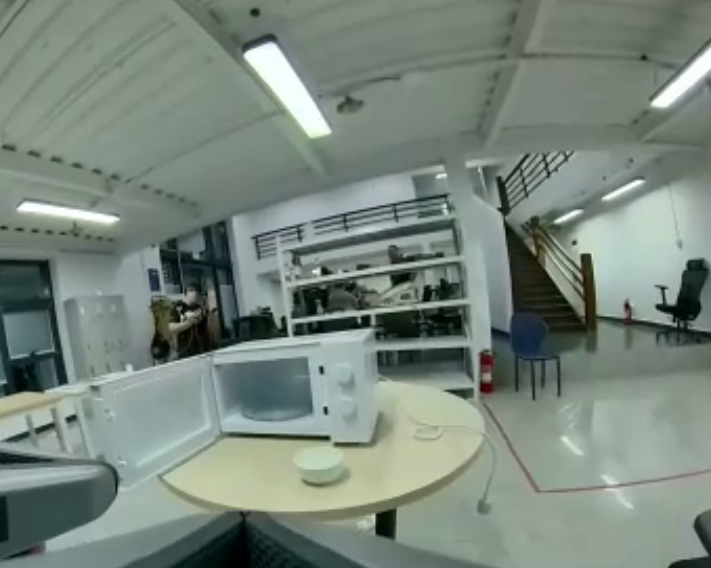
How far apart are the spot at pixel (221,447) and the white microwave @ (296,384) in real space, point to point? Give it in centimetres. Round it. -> The 3D distance between the spot at pixel (221,447) and the white microwave @ (296,384) comes to 27 centimetres.
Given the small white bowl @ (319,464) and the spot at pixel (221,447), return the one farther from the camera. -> Of the two, the small white bowl @ (319,464) and the spot at pixel (221,447), the farther is the spot at pixel (221,447).
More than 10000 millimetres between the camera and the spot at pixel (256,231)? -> No
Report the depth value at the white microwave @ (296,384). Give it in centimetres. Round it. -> Relative to the camera, the white microwave @ (296,384) sits at a depth of 84 centimetres.
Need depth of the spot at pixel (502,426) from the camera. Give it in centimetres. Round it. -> From where the picture was taken, the spot at pixel (502,426) is about 251 centimetres away.
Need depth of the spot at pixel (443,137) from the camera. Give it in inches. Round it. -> The distance from the camera to the spot at pixel (443,137) is 152 inches.
